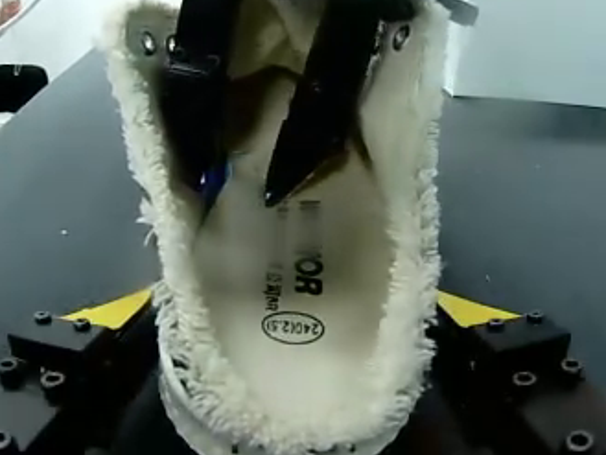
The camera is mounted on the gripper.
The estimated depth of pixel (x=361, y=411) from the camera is 77 mm.
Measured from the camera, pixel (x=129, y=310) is 93 mm away.
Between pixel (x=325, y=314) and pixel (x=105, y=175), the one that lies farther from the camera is pixel (x=105, y=175).
